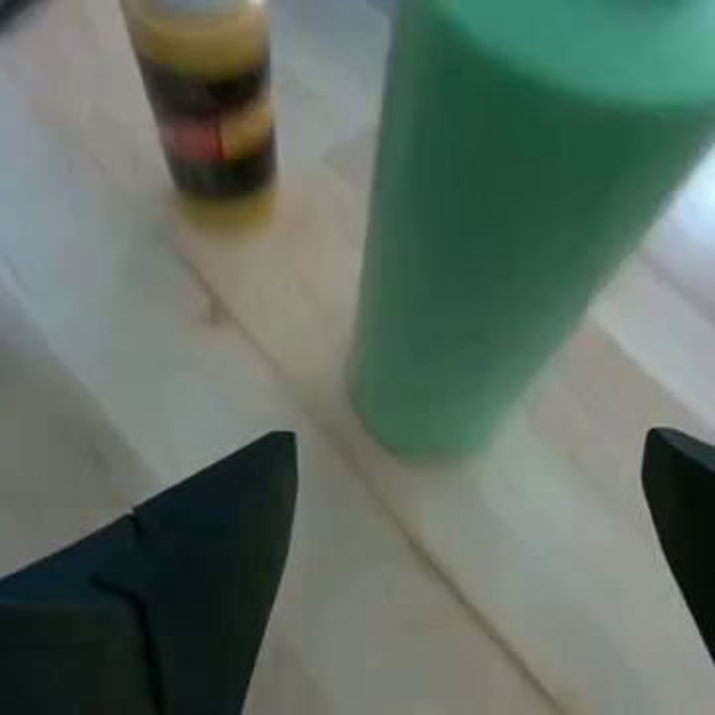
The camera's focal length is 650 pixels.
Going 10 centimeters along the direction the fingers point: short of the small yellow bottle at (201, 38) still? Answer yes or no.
no
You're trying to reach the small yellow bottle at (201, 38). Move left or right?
left
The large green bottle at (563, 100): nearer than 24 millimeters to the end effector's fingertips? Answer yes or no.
no
